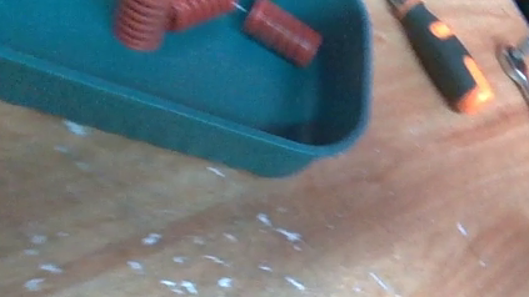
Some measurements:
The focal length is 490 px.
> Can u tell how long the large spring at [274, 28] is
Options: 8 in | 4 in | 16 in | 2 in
2 in
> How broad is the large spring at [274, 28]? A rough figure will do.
1 in
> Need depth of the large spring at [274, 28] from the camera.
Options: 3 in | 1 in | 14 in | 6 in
14 in
